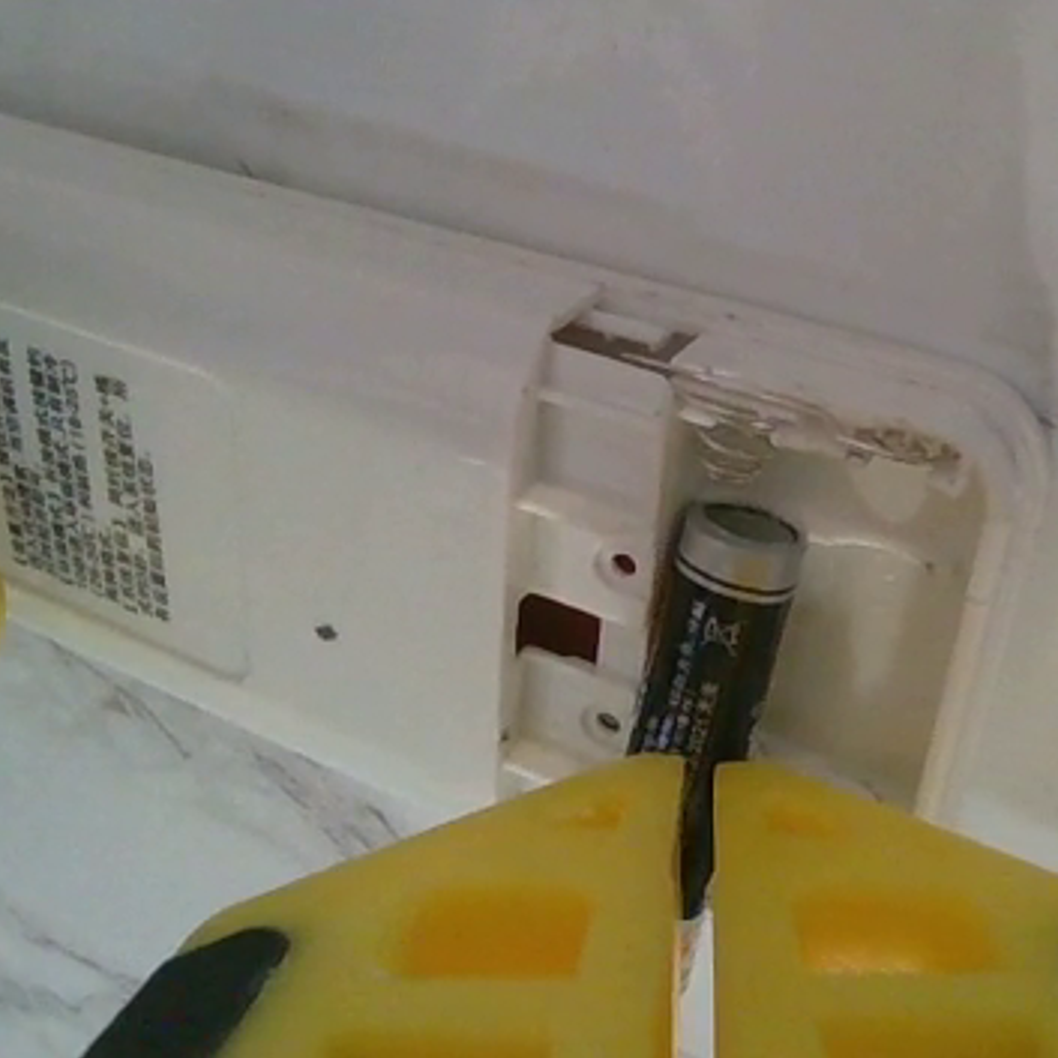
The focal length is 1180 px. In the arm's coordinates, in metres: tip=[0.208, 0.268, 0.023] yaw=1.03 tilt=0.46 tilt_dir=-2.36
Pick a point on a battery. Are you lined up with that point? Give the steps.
Battery: pixel (738, 627)
Where the gripper would land: (769, 708)
Gap right in the picture ≈ 0.003 m
Gap up in the picture ≈ 0.017 m
Picture right, in the arm's axes = (cos(yaw), sin(yaw)) = (cos(1.03), sin(1.03)) = (0.515, 0.857)
Picture up, in the arm's axes = (-sin(yaw), cos(yaw)) = (-0.857, 0.515)
Move = gap right × picture right + gap up × picture up = 0.003 × (0.515, 0.857) + 0.017 × (-0.857, 0.515) = (-0.013, 0.011) m
New position = tip + move = (0.208, 0.268) + (-0.013, 0.011) = (0.195, 0.279) m
Length of the move = √((-0.013)² + 0.011²) = 0.017 m
Lined up (within 0.02 m)? 0.017 < 0.02, so yes
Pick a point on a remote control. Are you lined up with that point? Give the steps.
Remote control: pixel (238, 409)
Where the gripper would land: (769, 708)
Gap right in the picture ≈ -0.039 m
Gap up in the picture ≈ 0.029 m
Picture right, in the arm's axes = (cos(yaw), sin(yaw)) = (cos(1.03), sin(1.03)) = (0.515, 0.857)
Picture up, in the arm's axes = (-sin(yaw), cos(yaw)) = (-0.857, 0.515)
Move = gap right × picture right + gap up × picture up = -0.039 × (0.515, 0.857) + 0.029 × (-0.857, 0.515) = (-0.045, -0.018) m
New position = tip + move = (0.208, 0.268) + (-0.045, -0.018) = (0.163, 0.250) m
Length of the move = √((-0.045)² + (-0.018)²) = 0.048 m
Lined up (within 0.02 m)? 0.048 ≥ 0.02, so no
